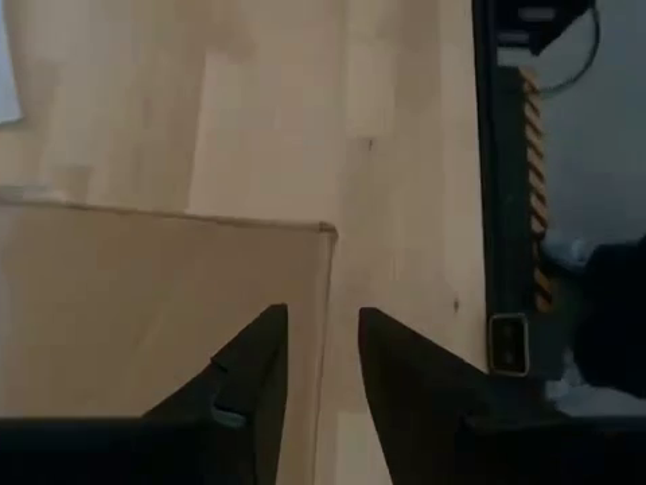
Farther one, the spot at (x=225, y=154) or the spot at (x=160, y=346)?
The spot at (x=225, y=154).
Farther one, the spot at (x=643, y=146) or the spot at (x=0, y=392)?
The spot at (x=643, y=146).
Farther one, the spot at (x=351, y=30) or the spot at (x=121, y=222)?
The spot at (x=351, y=30).
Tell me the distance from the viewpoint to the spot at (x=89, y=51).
Around 37.8 centimetres.
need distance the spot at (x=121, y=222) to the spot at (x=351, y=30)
Around 32.5 centimetres.
